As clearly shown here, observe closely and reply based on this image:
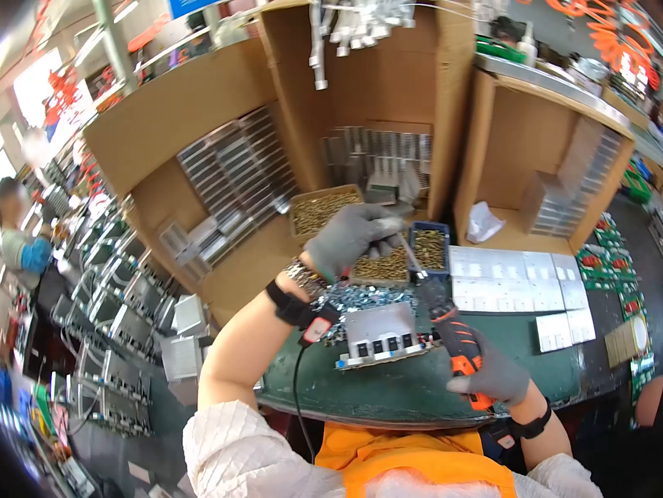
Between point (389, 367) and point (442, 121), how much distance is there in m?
0.48

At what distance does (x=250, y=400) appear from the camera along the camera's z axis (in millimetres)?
291

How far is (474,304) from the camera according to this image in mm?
479

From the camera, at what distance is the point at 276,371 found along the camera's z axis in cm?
48.5

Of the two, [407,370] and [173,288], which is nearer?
[407,370]

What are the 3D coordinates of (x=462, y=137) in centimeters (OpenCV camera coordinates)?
(27.3, -23.1, 44.5)

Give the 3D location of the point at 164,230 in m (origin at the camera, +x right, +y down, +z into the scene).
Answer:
(-0.417, -0.042, 0.536)

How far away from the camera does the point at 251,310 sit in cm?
30.0

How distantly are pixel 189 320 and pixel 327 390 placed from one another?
32.5 cm

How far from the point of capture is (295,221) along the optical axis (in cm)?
58.9

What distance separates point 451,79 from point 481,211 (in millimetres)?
412

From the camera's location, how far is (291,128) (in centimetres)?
51.0

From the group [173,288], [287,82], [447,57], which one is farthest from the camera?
[173,288]

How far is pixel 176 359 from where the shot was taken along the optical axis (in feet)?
1.46

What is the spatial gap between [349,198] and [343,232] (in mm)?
327

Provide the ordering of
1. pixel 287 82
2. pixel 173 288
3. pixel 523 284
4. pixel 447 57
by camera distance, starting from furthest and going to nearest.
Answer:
1. pixel 173 288
2. pixel 523 284
3. pixel 287 82
4. pixel 447 57

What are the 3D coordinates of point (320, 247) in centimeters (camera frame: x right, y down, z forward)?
(-1.4, -0.2, 30.8)

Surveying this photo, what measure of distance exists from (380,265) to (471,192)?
259 mm

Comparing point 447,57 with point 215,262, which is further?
point 215,262

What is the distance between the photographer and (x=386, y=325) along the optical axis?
38.1cm

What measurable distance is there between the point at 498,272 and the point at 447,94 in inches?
16.32

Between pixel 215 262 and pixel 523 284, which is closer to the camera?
pixel 523 284

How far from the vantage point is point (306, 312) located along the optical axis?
0.32 m
